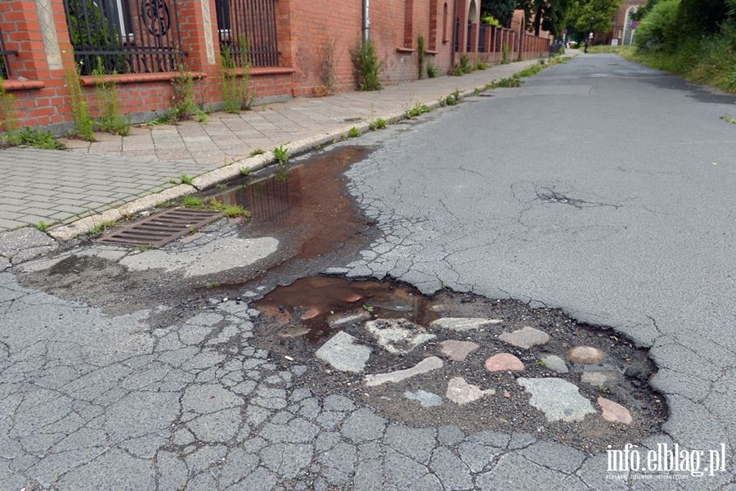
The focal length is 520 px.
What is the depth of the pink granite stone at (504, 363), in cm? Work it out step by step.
Opposite edges: (484, 364), (522, 363)
Physical size ≈ 18.4 cm
Size in the image = √((522 − 484)² + (364 − 363)²) = 38 px
Distance from the camera = focal length × physical size ÷ size in the image = 520 × 18.4 ÷ 38 = 251.8 cm
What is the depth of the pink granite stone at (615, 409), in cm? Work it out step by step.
Opposite edges: (598, 404), (633, 419)
Physical size ≈ 15.8 cm
Size in the image = √((633 − 598)² + (419 − 404)²) = 38 px
Distance from the camera = focal length × physical size ÷ size in the image = 520 × 15.8 ÷ 38 = 216.2 cm
